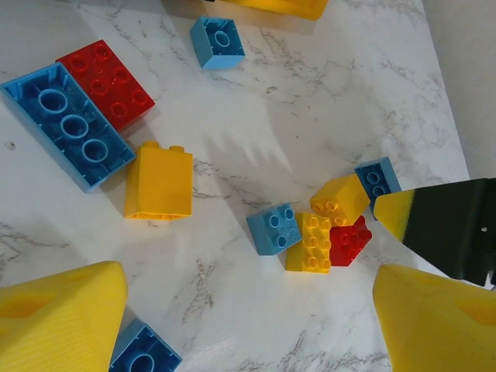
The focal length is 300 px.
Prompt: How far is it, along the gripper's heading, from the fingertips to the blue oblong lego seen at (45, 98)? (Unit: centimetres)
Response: 9.0

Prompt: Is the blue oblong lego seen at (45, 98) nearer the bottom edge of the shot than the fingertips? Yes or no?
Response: no

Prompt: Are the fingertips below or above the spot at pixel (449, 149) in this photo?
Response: below

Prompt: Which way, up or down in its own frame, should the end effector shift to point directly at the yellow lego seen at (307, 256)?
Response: down

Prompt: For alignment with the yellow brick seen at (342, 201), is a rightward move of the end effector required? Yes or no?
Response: yes

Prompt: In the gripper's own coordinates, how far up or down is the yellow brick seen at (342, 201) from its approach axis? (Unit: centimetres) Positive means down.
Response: 6.8

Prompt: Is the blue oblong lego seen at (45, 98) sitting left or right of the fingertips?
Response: left

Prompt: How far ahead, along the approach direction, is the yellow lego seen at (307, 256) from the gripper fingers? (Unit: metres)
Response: 0.114

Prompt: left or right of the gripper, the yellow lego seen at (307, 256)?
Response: right

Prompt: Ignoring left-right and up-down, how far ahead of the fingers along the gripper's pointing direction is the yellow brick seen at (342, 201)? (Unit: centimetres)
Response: 15.3

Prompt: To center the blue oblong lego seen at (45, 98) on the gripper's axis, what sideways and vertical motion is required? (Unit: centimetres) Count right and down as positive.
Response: -10.9, -3.4

